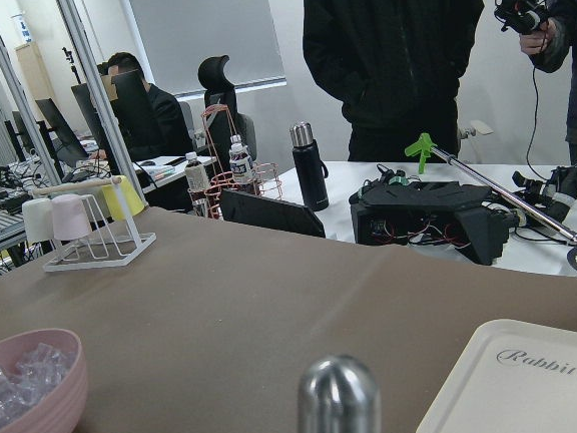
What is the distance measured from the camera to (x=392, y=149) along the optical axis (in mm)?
1609

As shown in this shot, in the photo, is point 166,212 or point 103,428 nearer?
point 103,428

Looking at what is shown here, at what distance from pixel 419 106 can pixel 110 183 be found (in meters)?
1.00

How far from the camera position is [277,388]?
536 millimetres

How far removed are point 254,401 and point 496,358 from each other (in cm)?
27.1

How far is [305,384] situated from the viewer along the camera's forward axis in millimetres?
141

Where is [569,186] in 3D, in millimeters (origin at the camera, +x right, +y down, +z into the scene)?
(554, -58, 904)

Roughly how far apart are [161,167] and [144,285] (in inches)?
55.18

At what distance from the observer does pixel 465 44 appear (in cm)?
149.2

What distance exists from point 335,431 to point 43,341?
0.58m

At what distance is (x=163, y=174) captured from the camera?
6.936 ft

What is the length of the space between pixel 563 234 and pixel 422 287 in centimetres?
34.8

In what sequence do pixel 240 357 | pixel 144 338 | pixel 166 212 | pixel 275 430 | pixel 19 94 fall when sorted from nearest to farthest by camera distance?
pixel 275 430, pixel 240 357, pixel 144 338, pixel 166 212, pixel 19 94

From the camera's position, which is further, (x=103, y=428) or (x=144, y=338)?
(x=144, y=338)

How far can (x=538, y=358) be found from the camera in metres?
0.48

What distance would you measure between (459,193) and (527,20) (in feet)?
1.93

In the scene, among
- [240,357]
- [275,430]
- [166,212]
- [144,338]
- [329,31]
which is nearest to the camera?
[275,430]

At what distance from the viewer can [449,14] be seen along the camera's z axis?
1.46m

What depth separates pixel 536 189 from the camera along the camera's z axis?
3.141 ft

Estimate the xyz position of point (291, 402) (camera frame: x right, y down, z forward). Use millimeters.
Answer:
(3, 206, 511)

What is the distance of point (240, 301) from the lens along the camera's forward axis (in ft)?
2.43

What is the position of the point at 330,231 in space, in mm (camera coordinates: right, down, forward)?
(105, 37, 1167)

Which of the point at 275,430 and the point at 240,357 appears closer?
the point at 275,430
